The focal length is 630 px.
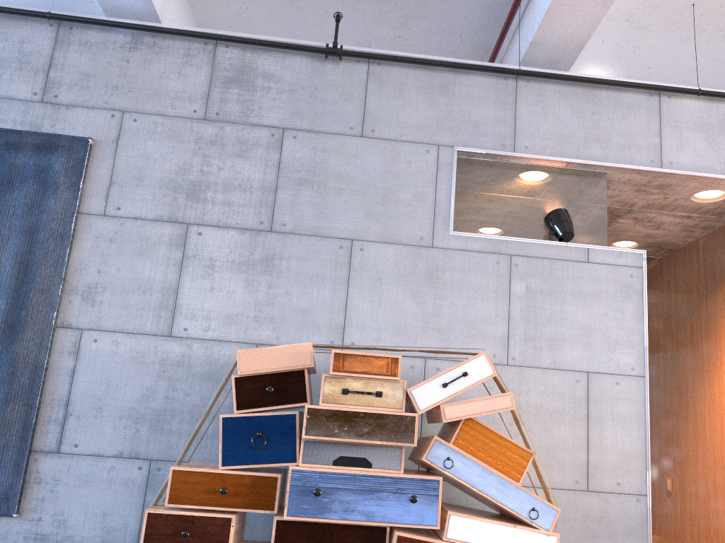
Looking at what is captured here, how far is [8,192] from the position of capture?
3.73 meters

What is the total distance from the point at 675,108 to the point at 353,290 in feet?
8.34

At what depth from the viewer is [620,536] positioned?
3622mm

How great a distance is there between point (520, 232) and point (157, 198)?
230cm

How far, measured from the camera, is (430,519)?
2.85 m

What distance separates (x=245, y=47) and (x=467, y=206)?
5.90 feet

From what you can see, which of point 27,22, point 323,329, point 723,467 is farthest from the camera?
point 723,467

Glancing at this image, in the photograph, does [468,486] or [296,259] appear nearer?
[468,486]

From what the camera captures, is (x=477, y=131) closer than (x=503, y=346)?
No

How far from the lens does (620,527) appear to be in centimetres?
363

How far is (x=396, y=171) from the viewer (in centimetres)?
401

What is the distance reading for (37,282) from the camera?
3.62 m

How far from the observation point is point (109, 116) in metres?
3.93

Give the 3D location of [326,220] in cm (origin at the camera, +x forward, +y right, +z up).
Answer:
(390, -39, 40)

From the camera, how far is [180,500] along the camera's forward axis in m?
2.83

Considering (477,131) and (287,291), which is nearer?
(287,291)

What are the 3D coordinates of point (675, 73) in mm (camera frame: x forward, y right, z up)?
(5226, 2381, 1764)

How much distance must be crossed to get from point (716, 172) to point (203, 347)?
351 centimetres

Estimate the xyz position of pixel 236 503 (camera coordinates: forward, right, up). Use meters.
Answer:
(2.85, -0.70, -0.99)

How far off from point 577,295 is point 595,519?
1.33 metres

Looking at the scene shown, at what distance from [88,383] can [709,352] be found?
459 centimetres

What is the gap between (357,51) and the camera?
13.3 ft

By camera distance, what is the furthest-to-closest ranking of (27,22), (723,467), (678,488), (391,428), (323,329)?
(678,488)
(723,467)
(27,22)
(323,329)
(391,428)
